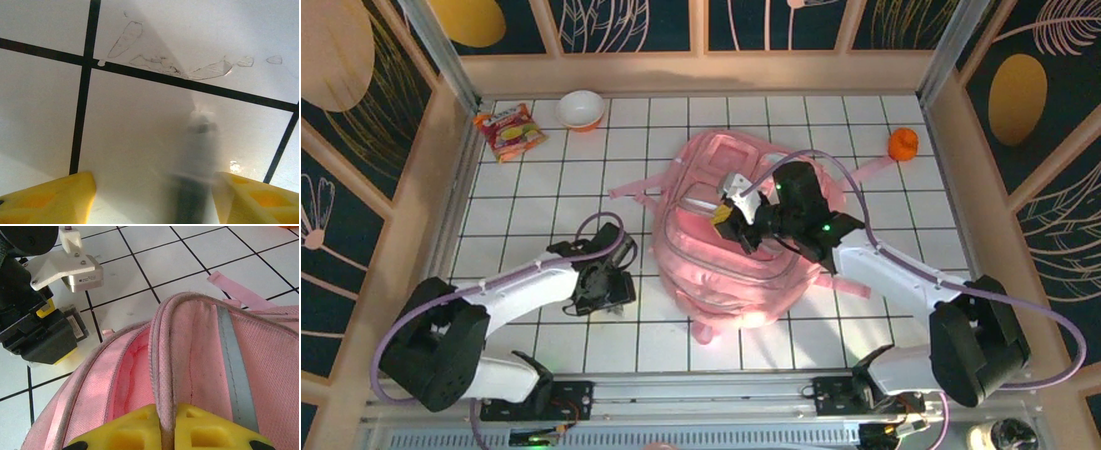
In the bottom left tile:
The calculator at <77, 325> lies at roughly 33.9 centimeters from the camera.
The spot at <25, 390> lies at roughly 29.9 centimeters from the camera.
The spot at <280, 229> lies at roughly 43.5 centimeters from the camera.
